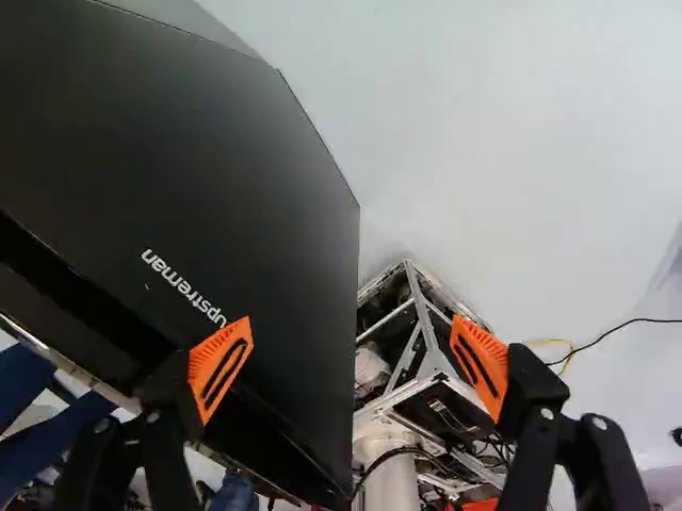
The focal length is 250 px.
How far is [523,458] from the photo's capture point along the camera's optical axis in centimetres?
8.8

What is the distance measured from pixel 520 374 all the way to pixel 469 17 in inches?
34.61

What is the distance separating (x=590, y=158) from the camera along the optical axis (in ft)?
2.586

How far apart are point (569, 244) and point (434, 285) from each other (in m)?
0.525

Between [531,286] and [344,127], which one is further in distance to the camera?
[531,286]

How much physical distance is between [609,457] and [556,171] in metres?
1.001

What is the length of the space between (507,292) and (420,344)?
0.676 metres

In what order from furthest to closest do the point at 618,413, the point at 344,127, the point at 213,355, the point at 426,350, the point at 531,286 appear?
the point at 618,413 → the point at 531,286 → the point at 344,127 → the point at 426,350 → the point at 213,355

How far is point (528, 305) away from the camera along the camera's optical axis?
3.633 feet

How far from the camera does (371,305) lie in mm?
1034

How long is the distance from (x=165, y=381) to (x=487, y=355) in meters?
0.157

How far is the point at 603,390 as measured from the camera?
55.77 inches

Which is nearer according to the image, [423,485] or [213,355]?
[213,355]

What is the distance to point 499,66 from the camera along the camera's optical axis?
68.0 centimetres

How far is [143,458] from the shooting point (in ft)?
0.295

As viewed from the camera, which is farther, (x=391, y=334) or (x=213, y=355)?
(x=391, y=334)

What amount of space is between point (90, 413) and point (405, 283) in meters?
1.659

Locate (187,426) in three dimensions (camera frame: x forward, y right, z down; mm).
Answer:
(113, -74, 72)

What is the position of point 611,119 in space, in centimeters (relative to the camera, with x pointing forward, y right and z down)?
(73.0, 77.4, -43.7)

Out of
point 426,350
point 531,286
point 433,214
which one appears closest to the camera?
point 426,350

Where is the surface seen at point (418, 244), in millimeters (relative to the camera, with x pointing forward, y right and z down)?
(968, 254, -83)

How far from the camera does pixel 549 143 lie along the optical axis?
77.3 cm

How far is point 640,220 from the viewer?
0.887 m
